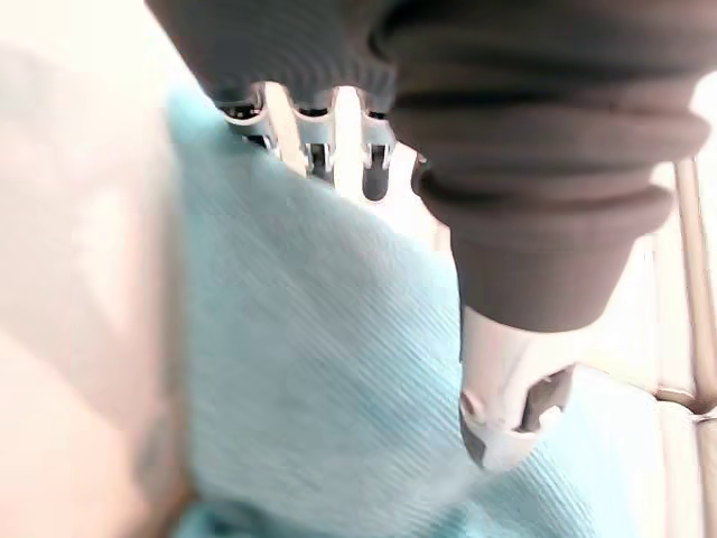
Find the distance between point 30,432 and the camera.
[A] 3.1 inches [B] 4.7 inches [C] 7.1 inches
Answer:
[A] 3.1 inches
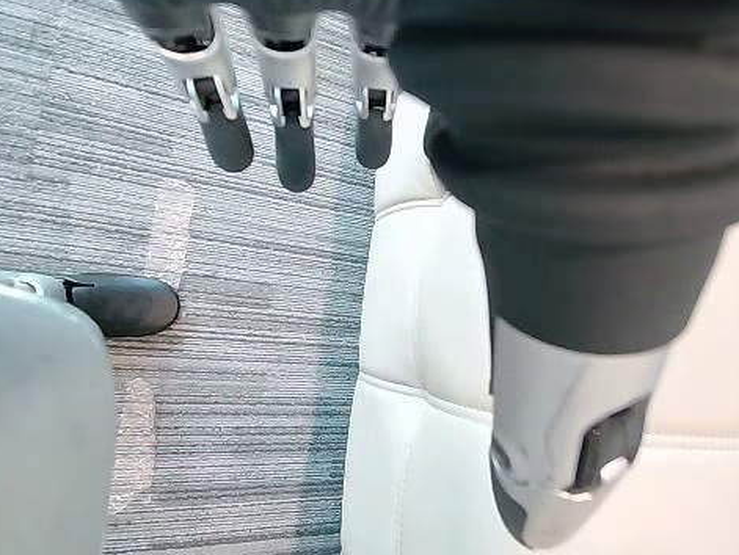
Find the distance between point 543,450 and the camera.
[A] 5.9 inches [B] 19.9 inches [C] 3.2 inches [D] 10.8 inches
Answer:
[C] 3.2 inches
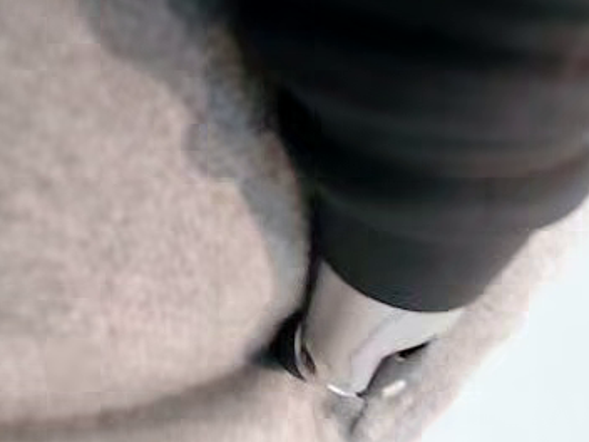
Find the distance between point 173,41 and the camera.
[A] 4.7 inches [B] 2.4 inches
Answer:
[B] 2.4 inches
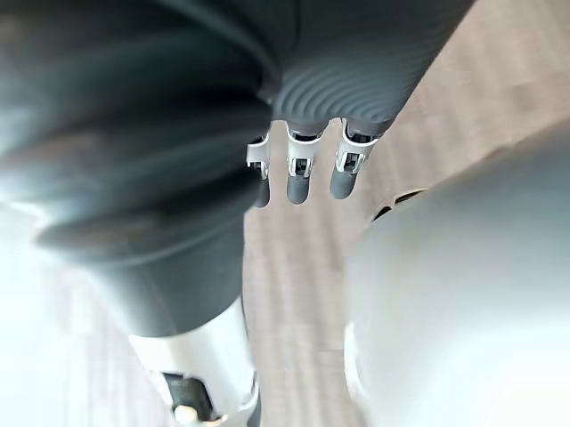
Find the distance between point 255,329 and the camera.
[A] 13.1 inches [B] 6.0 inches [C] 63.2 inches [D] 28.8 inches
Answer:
[D] 28.8 inches
